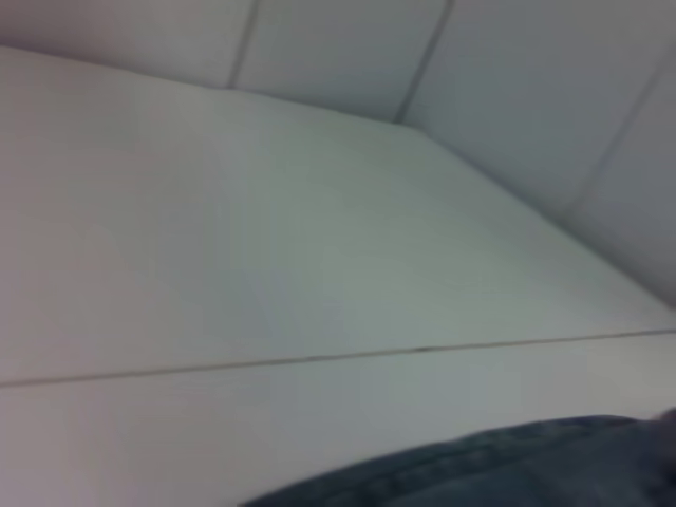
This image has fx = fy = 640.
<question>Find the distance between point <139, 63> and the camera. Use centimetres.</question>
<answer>86.7 centimetres</answer>
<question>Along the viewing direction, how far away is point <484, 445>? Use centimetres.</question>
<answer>41.1 centimetres</answer>
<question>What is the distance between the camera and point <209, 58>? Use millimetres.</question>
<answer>917 millimetres</answer>
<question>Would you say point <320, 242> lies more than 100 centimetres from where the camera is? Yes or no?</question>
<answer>no</answer>
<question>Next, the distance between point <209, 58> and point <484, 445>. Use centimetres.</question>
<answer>69.9 centimetres</answer>
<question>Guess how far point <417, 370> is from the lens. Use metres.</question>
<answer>0.466 metres</answer>
